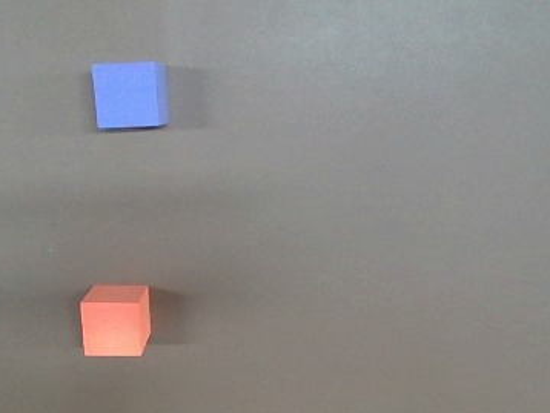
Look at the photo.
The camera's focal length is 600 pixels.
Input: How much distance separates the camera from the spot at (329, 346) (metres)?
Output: Roughly 0.689 metres from the viewpoint.
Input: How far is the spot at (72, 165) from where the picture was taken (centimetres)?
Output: Its depth is about 64.5 centimetres.
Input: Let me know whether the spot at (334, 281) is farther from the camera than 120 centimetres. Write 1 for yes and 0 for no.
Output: 0
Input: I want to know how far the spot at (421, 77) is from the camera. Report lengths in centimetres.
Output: The camera is 63.2 centimetres from the spot at (421, 77).
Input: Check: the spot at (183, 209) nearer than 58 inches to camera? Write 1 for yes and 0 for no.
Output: 1
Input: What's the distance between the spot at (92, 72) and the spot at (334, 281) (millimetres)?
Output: It's about 345 millimetres.
